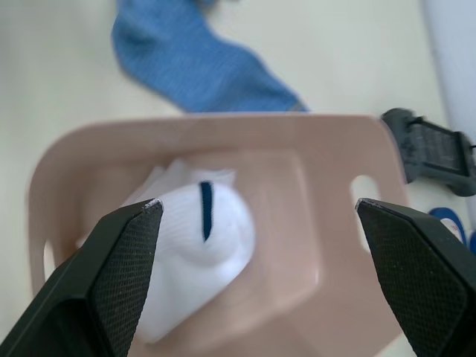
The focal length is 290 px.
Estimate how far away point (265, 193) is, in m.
0.28
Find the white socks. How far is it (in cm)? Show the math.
Location: (201, 245)
Edges: (183, 161), (198, 309)
Apparent size = sqrt((198 - 183)^2 + (309 - 161)^2) = 149 px
Actual size ≈ 11.3 cm
Distance from the camera = focal length * actual size / apparent size = 290 * 11.3 / 149 = 22.0 cm
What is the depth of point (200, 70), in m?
0.26
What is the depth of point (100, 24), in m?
0.22
